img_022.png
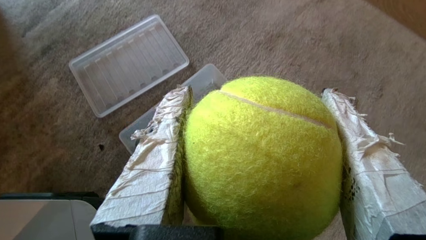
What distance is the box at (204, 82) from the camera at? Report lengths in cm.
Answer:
67.8 cm.
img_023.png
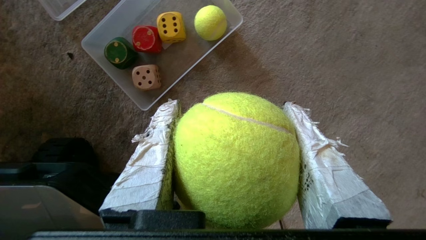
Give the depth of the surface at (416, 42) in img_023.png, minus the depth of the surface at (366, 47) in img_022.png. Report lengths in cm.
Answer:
-21.2 cm.
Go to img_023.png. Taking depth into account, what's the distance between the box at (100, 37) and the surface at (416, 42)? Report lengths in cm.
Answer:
68.3 cm.
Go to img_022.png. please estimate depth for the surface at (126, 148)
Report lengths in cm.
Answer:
67.0 cm.
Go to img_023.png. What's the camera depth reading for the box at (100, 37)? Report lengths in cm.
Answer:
42.4 cm.
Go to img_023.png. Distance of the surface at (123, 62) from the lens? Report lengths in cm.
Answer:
43.6 cm.
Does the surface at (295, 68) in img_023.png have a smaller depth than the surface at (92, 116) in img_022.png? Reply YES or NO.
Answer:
YES.
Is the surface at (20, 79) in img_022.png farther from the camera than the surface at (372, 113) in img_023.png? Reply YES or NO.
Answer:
YES.
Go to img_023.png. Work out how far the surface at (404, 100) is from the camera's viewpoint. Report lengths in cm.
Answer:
50.1 cm.
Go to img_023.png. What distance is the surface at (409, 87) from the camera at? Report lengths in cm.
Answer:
49.5 cm.
